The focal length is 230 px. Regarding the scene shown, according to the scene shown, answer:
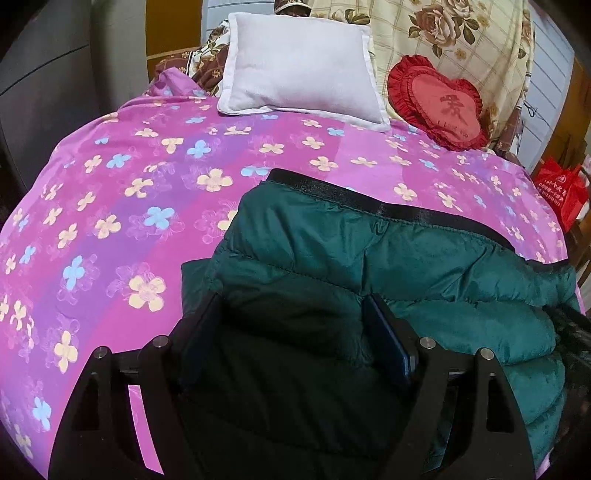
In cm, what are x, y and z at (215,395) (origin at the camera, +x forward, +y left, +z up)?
(8.3, 3.5, -7.1)

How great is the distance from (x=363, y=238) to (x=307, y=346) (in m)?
0.06

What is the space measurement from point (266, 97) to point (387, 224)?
440 millimetres

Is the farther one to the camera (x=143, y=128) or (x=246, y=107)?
(x=246, y=107)

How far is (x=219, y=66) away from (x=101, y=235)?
1.942 feet

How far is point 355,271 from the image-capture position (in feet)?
0.38

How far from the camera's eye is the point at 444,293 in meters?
0.11

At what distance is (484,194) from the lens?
368 millimetres

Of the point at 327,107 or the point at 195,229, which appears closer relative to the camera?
the point at 195,229

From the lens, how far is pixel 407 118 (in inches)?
24.33

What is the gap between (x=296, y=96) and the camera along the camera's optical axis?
430mm

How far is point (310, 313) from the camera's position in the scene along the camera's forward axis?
0.11 m

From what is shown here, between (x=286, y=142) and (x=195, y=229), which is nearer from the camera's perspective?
(x=195, y=229)

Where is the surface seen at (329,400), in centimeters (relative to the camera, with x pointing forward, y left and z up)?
(8.4, -1.7, -7.2)

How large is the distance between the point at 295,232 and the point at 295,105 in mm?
443

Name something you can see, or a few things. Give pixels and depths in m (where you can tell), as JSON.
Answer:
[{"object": "pink flowered bedspread", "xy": [111, 185], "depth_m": 0.249}, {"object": "white pillow", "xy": [299, 63], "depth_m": 0.406}, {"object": "dark green puffer jacket", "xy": [425, 270], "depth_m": 0.111}, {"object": "red bag", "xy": [562, 192]}, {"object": "red heart cushion", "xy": [440, 103], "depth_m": 0.551}]

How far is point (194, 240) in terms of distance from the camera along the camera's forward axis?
8.20 inches

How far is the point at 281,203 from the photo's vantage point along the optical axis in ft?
0.39
